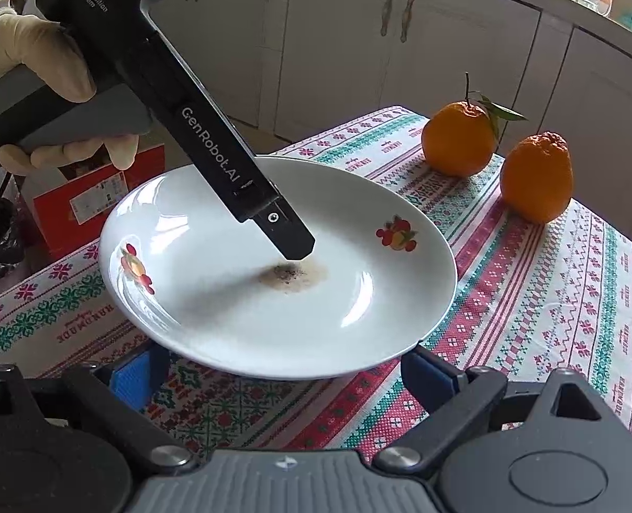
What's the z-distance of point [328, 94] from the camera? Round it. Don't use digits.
One hundred eighteen centimetres.
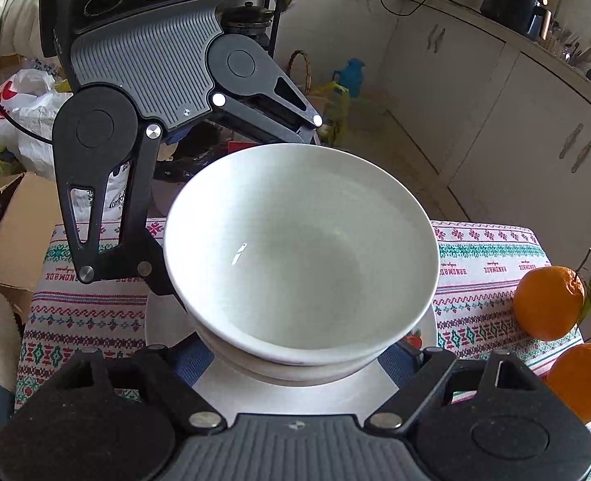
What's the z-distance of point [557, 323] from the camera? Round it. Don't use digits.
Twenty centimetres.
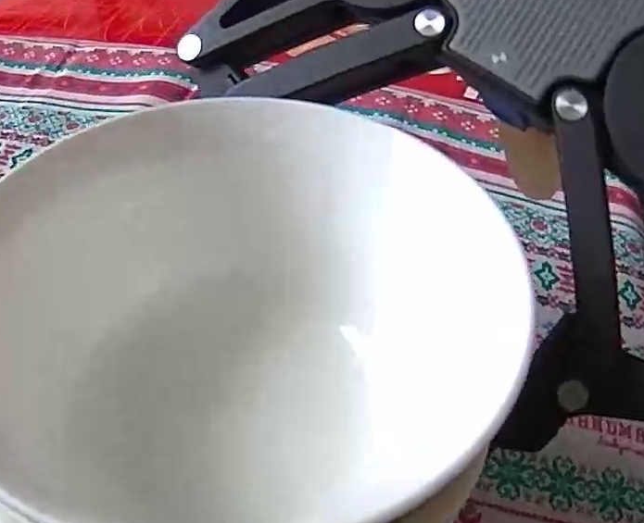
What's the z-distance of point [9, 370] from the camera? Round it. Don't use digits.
Twelve centimetres.
